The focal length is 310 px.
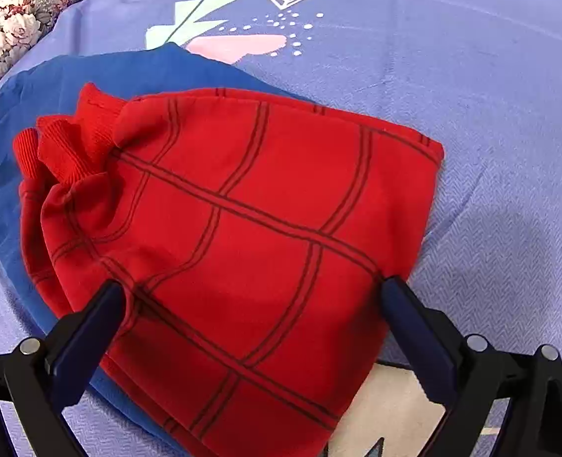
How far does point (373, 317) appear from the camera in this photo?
10.7cm

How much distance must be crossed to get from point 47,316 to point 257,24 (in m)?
0.267

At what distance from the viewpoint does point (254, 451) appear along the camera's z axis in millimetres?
82

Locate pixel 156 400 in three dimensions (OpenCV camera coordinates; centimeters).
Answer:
(-4.2, 6.3, 9.0)

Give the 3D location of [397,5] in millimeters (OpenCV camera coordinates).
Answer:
(107, -187, 198)

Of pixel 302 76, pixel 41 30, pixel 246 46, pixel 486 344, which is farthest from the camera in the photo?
pixel 41 30

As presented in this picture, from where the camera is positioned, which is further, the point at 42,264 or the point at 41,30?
the point at 41,30

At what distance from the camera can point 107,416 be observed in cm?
9.9

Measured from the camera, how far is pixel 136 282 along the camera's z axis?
0.112 metres

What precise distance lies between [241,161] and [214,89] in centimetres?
3.9

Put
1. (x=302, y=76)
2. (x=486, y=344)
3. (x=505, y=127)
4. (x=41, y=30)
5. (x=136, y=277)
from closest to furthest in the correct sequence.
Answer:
(x=486, y=344) → (x=136, y=277) → (x=505, y=127) → (x=302, y=76) → (x=41, y=30)

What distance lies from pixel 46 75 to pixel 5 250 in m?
0.189

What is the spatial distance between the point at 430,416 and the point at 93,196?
0.621ft

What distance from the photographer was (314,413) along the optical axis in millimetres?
89

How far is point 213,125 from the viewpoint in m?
0.139

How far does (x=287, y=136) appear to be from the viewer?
13.1cm

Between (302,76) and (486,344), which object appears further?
(302,76)

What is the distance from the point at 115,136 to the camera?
0.142 metres

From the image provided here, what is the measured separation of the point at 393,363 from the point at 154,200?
13.2 cm

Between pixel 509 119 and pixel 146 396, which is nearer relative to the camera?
pixel 146 396

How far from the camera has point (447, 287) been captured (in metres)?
0.117

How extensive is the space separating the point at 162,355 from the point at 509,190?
177mm

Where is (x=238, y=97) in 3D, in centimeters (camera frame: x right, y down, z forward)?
(-2.0, -6.2, 13.4)
